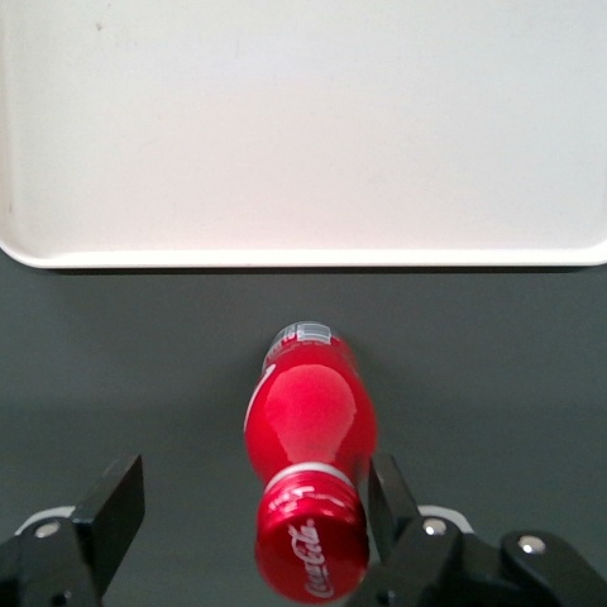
Q1. What forward distance along the gripper's axis separates the fingertips from the bottle @ (311, 424)? Use millimeters.
A1. about 9 mm

Q2. Aligning with the tray @ (312, 127). Lateral correction? Vertical correction? Use millimeters.
A2. 28 mm right, 137 mm up

Q3. How far above or below the gripper's pointing line does the bottle @ (311, 424) sit in the in-hand camera? Use millimeters.
A3. 12 mm up

Q4. Distance from the jaw tips to the tray @ (312, 127) along the approach axis? Use millimeters.
A4. about 141 mm

Q5. How much lateral travel brings the tool tip in line with the bottle @ (311, 424)? Use millimeters.
A5. 20 mm right

